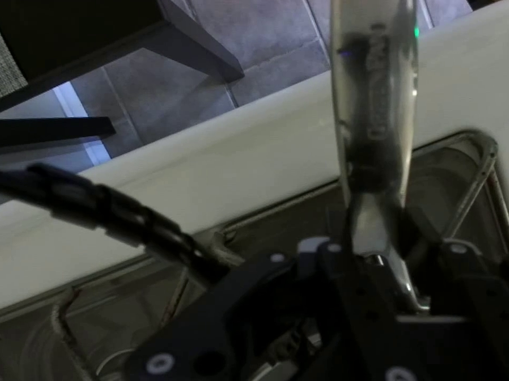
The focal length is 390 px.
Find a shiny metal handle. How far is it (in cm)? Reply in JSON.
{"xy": [374, 49], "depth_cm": 12.6}
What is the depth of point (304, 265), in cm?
12.5
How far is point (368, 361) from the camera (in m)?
0.072
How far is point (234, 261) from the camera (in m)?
0.255
